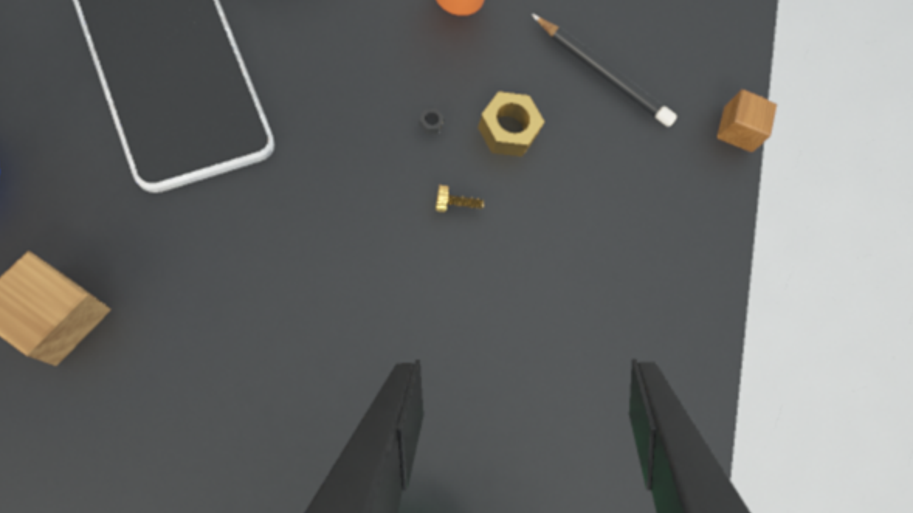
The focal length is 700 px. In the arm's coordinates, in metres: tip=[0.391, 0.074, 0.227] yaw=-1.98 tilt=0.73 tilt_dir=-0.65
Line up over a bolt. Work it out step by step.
Bolt: pixel (454, 200)
Spot straight below the gripper: (444, 430)
Offset right in the picture ≈ 0.000 m
Offset up in the picture ≈ 0.123 m
Picture right, in the arm's axes = (cos(yaw), sin(yaw)) = (cos(-1.98), sin(-1.98)) = (-0.398, -0.917)
Picture up, in the arm's axes = (-sin(yaw), cos(yaw)) = (0.917, -0.398)
Move = offset right × picture right + offset up × picture up = 0.000 × (-0.398, -0.917) + 0.123 × (0.917, -0.398) = (0.113, -0.049) m
Target = tip + move = (0.391, 0.074) + (0.113, -0.049) = (0.504, 0.025) m
Length of the move = √(0.113² + (-0.049)²) = 0.123 m
Lined up to begin with (within 0.02 m)? 0.123 ≥ 0.02, so no
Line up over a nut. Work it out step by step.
Nut: pixel (515, 110)
Spot straight below the gripper: (444, 430)
Offset right in the picture ≈ 0.035 m
Offset up in the picture ≈ 0.184 m
Picture right, in the arm's axes = (cos(yaw), sin(yaw)) = (cos(-1.98), sin(-1.98)) = (-0.398, -0.917)
Picture up, in the arm's axes = (-sin(yaw), cos(yaw)) = (0.917, -0.398)
Move = offset right × picture right + offset up × picture up = 0.035 × (-0.398, -0.917) + 0.184 × (0.917, -0.398) = (0.155, -0.105) m
Target = tip + move = (0.391, 0.074) + (0.155, -0.105) = (0.546, -0.031) m
Length of the move = √(0.155² + (-0.105)²) = 0.187 m
Lined up to begin with (within 0.02 m)? 0.187 ≥ 0.02, so no
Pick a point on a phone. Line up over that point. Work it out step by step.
Phone: pixel (168, 65)
Spot straight below the gripper: (444, 430)
Offset right in the picture ≈ -0.161 m
Offset up in the picture ≈ 0.190 m
Picture right, in the arm's axes = (cos(yaw), sin(yaw)) = (cos(-1.98), sin(-1.98)) = (-0.398, -0.917)
Picture up, in the arm's axes = (-sin(yaw), cos(yaw)) = (0.917, -0.398)
Move = offset right × picture right + offset up × picture up = -0.161 × (-0.398, -0.917) + 0.190 × (0.917, -0.398) = (0.238, 0.072) m
Target = tip + move = (0.391, 0.074) + (0.238, 0.072) = (0.629, 0.146) m
Length of the move = √(0.238² + 0.072²) = 0.249 m
Lined up to begin with (within 0.02 m)? 0.249 ≥ 0.02, so no
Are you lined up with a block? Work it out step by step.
Block: pixel (37, 310)
Spot straight below the gripper: (444, 430)
Offset right in the picture ≈ -0.184 m
Offset up in the picture ≈ 0.045 m
Picture right, in the arm's axes = (cos(yaw), sin(yaw)) = (cos(-1.98), sin(-1.98)) = (-0.398, -0.917)
Picture up, in the arm's axes = (-sin(yaw), cos(yaw)) = (0.917, -0.398)
Move = offset right × picture right + offset up × picture up = -0.184 × (-0.398, -0.917) + 0.045 × (0.917, -0.398) = (0.114, 0.151) m
Target = tip + move = (0.391, 0.074) + (0.114, 0.151) = (0.505, 0.225) m
Length of the move = √(0.114² + 0.151²) = 0.189 m
Lined up (within 0.02 m)? 0.189 ≥ 0.02, so no
